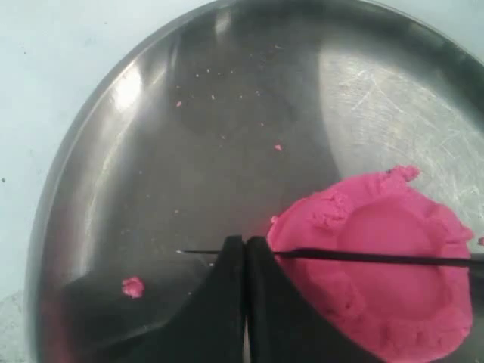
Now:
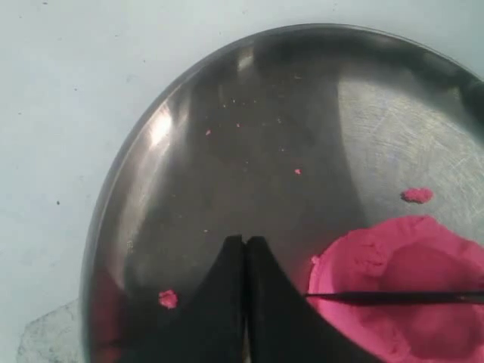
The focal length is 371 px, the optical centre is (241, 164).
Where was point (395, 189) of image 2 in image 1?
[379, 166]
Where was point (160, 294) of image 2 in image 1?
[124, 282]
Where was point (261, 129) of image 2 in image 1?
[238, 102]
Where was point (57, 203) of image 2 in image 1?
[3, 180]
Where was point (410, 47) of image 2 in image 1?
[396, 17]
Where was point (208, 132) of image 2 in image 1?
[179, 104]
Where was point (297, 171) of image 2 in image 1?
[278, 147]
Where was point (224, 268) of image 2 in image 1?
on the gripper
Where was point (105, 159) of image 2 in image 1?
[60, 131]
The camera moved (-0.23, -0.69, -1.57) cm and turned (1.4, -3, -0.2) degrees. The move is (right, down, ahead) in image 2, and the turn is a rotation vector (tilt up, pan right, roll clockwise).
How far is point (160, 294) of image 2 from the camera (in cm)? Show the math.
In image 1: (124, 282)
Lens distortion: small
With the camera's turn undone = (124, 282) rotated by (-1.4, 3, 0.2) degrees = (144, 290)
Shift in x = 144 - 160 = -16 px
Pixels from centre = 144 - 241 = -97 px
Depth = (focal length · move right - pixels from centre · move ahead) / shift = (371 · (-0.23) - (-97) · (-1.57)) / (-16) = (-85.33 - 152.29) / (-16) = -237.62 / (-16) = 14.9 cm
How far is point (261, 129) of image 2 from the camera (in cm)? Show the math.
In image 1: (238, 102)
Lens distortion: small
With the camera's turn undone = (238, 102) rotated by (-1.4, 3, 0.2) degrees = (258, 111)
Shift in y = 111 - 129 = -18 px
Pixels from centre = 111 - 164 = -53 px
Depth = (focal length · move down - pixels from centre · move ahead) / shift = (371 · (-0.69) - (-53) · (-1.57)) / (-18) = (-255.99 - 83.21) / (-18) = -339.2 / (-18) = 18.8 cm
